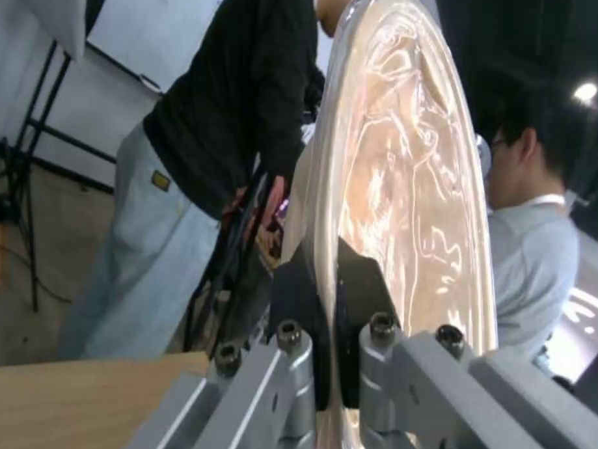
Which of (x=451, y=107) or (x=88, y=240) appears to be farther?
(x=88, y=240)

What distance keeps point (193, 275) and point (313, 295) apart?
2.936ft

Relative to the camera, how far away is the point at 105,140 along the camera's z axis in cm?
228.8

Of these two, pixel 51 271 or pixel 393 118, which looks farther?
pixel 51 271

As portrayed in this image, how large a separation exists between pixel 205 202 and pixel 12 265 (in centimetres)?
133.2

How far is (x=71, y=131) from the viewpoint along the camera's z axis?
7.084 feet

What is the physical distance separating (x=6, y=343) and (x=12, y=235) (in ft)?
1.903

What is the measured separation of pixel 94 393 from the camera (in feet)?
1.604

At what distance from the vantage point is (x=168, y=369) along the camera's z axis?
622 mm

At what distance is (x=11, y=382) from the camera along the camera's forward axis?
425mm

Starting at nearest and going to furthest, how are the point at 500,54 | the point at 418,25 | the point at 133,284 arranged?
the point at 418,25
the point at 133,284
the point at 500,54

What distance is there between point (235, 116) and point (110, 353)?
0.640 meters

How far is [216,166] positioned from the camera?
0.864 m

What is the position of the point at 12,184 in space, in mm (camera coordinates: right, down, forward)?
(-1500, -158, 1623)

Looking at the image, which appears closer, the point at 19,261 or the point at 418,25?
the point at 418,25

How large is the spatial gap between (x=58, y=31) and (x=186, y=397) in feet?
4.407

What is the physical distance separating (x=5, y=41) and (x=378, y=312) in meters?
2.654

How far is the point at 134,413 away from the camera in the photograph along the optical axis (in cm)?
50.9

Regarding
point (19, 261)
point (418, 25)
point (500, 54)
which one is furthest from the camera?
point (500, 54)

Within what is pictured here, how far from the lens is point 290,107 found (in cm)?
80.8

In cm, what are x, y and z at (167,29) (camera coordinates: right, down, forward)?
(-85.8, -95.3, 205.8)

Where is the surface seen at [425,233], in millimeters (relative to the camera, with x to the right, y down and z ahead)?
(78, 5, 195)

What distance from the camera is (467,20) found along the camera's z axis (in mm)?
3699
